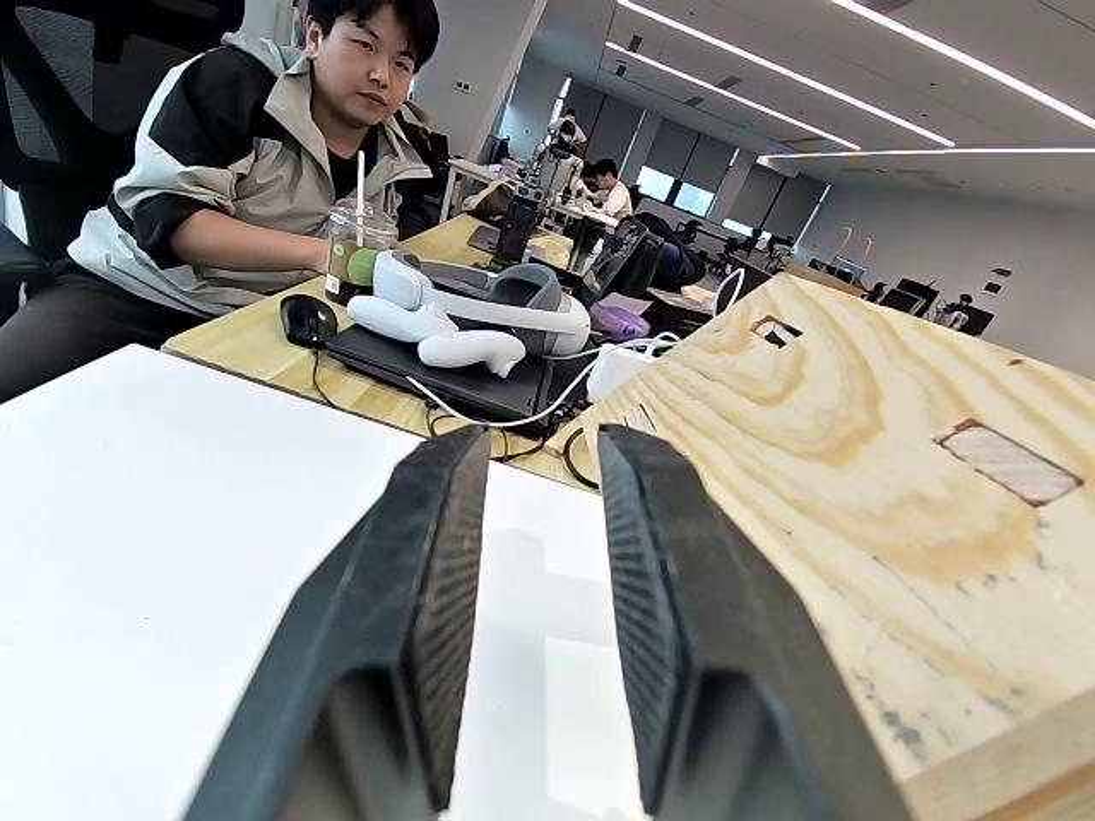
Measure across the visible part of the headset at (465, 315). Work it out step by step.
Actual span ≈ 32.3 cm
Endpoints: (350, 305), (588, 327)
Apparent span = √((588 − 350)² + (327 − 305)²) = 239 px
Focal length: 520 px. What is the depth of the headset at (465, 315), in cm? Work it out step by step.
Depth = focal length × actual span ÷ apparent span = 520 × 32.3 ÷ 239 = 70.3 cm
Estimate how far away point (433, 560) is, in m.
0.060
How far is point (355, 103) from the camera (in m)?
0.861
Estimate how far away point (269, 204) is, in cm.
91.1
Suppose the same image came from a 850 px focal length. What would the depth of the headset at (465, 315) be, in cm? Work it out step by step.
Depth = focal length × actual span ÷ apparent span = 850 × 32.3 ÷ 239 = 114.9 cm
